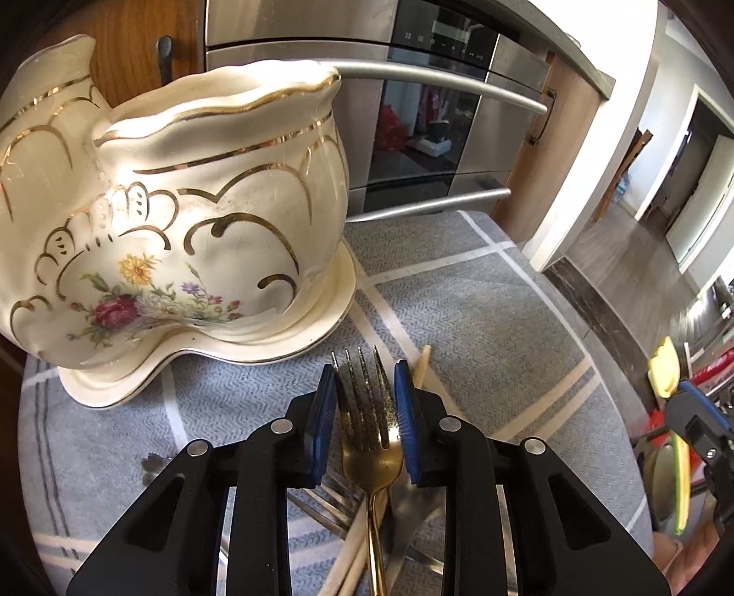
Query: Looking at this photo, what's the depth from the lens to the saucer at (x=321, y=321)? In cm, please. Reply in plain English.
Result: The depth of the saucer at (x=321, y=321) is 12.3cm.
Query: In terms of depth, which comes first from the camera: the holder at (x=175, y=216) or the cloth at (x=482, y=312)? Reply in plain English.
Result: Checking the holder at (x=175, y=216) against the cloth at (x=482, y=312), the one with less depth is the holder.
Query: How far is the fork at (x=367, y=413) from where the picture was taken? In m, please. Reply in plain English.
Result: Measured from the camera, the fork at (x=367, y=413) is 0.116m away.
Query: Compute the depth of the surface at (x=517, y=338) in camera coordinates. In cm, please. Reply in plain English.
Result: Along the camera's viewing axis, the surface at (x=517, y=338) is 16.0cm out.
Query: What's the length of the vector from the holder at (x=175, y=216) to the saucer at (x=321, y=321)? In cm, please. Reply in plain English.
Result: In the real scene, the holder at (x=175, y=216) and the saucer at (x=321, y=321) are separated by 7.9cm, point to point.
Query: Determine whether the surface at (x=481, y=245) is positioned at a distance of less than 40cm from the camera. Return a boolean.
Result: true
